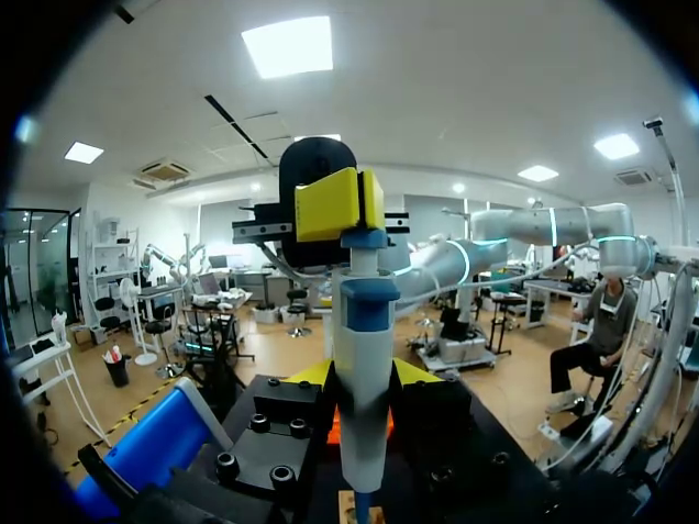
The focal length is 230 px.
Tell me how far into the scene pixel 307,75 sits, measured from the camera. Answer in m. A rough figure will do. Digits only.
1.4
What's the camera's distance to pixel 530,378, in m? A rough figure will do. Digits only.
1.5
Tell me the distance from the viewpoint to pixel 456,316. Answer in m. A rough figure will do. Digits only.
2.4
